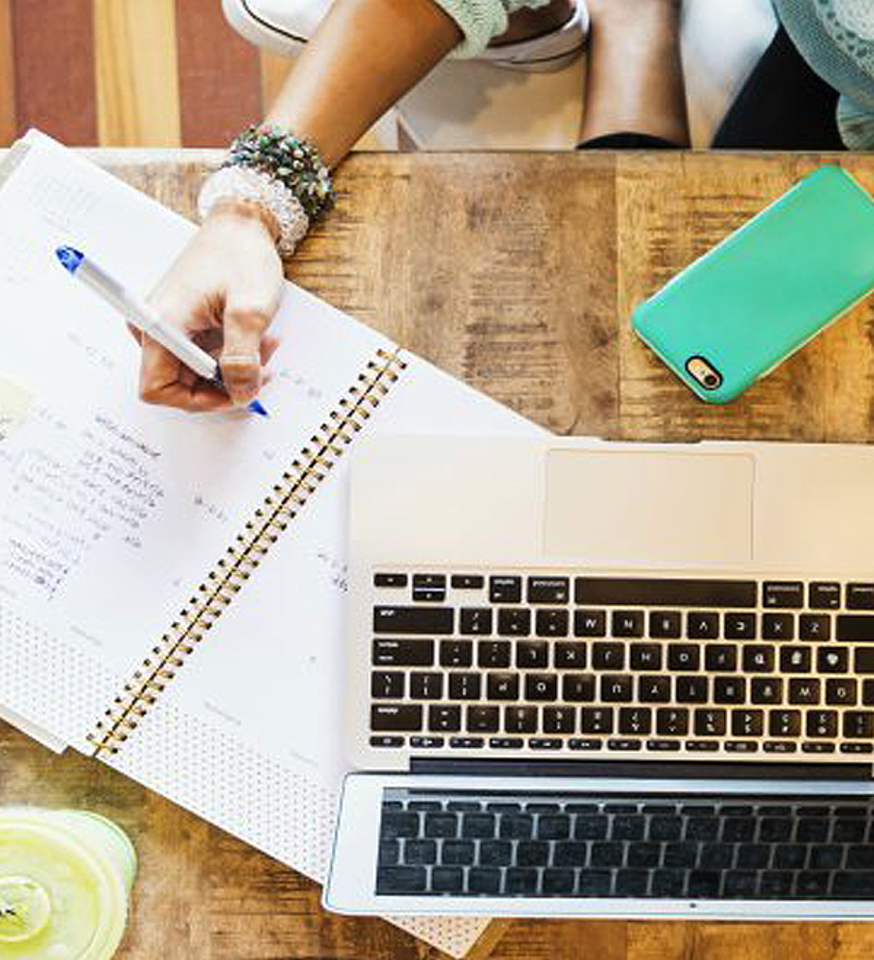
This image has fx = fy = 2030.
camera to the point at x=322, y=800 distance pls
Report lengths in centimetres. 110.5 cm.
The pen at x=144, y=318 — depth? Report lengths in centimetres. 105.0 cm.
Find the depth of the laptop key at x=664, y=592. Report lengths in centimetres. 109.0 cm.
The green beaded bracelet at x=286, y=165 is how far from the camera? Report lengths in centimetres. 111.8 cm.
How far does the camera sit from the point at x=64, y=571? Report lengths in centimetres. 112.3 cm.
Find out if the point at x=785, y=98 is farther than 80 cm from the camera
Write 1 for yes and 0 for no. 1
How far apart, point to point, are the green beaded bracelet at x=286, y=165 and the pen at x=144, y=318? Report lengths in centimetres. 13.1 cm.
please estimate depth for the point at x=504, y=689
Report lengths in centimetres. 108.6 cm.
